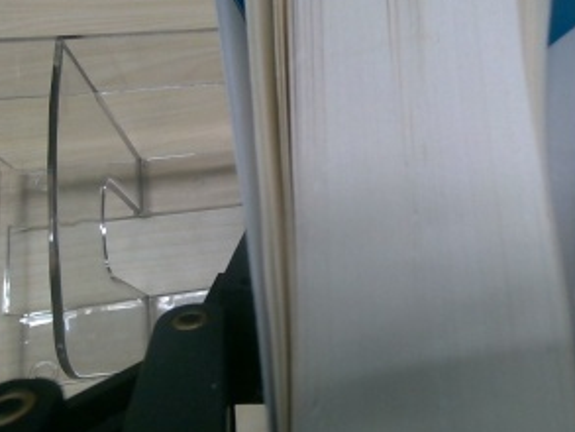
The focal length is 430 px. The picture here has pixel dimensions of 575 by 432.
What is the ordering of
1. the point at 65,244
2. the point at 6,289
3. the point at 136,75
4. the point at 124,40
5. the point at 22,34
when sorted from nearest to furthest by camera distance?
the point at 65,244 < the point at 124,40 < the point at 136,75 < the point at 6,289 < the point at 22,34

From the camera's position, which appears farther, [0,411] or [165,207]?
[165,207]

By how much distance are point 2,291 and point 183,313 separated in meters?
0.254

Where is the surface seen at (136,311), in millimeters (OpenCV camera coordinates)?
(-88, 56, 257)

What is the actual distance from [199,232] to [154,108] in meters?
0.102

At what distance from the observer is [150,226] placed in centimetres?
29.8

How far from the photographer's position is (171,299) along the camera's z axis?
0.284 metres

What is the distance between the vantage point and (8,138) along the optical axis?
31.2cm

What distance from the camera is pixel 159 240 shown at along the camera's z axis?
296 millimetres

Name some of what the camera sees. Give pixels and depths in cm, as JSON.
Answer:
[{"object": "stand", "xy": [61, 281], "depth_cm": 16.3}]

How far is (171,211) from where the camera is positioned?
0.302m

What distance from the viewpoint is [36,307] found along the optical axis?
27.9cm

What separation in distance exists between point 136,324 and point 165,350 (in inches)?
7.74

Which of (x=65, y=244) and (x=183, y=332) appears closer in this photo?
(x=183, y=332)

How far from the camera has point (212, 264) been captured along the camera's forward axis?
293mm

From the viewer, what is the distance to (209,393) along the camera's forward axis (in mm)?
63

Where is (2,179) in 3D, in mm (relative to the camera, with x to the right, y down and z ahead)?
(-191, -24, 302)
